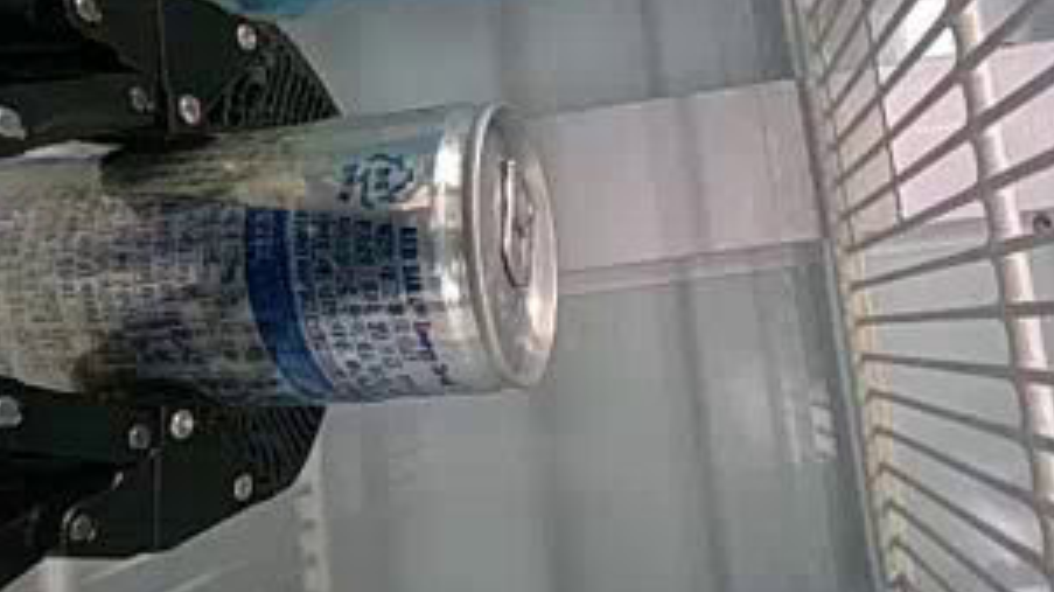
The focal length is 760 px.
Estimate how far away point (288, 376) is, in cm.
13.7
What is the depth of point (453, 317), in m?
0.130
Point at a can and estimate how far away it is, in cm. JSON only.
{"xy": [306, 264], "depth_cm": 12.9}
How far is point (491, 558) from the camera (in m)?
0.393
